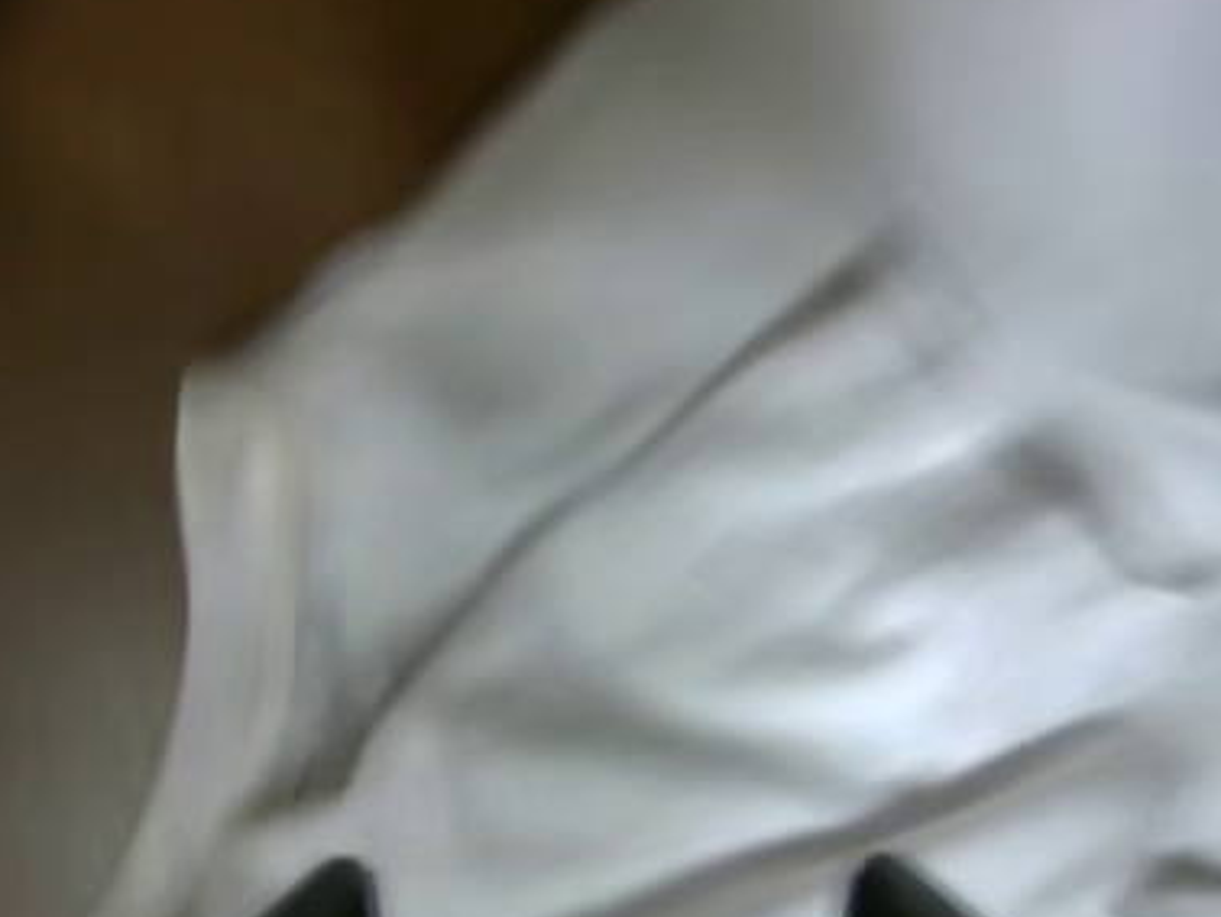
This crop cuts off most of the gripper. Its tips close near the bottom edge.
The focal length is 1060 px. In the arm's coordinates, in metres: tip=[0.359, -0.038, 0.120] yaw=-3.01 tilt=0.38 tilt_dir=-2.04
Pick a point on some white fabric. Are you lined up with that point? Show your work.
White fabric: pixel (833, 497)
Spot straight below the gripper: (476, 612)
Error right in the picture ≈ 0.079 m
Error up in the picture ≈ 0.023 m
Picture right, in the arm's axes = (cos(yaw), sin(yaw)) = (cos(-3.01), sin(-3.01)) = (-0.991, -0.131)
Picture up, in the arm's axes = (-sin(yaw), cos(yaw)) = (0.131, -0.991)
Move = error right · picture right + error up · picture up = 0.079 · (-0.991, -0.131) + 0.023 · (0.131, -0.991) = (-0.075, -0.033) m
New position = tip + move = (0.359, -0.038) + (-0.075, -0.033) = (0.284, -0.071) m
Distance to move = √((-0.075)² + (-0.033)²) = 0.082 m
Lined up (within 0.02 m)? 0.082 ≥ 0.02, so no
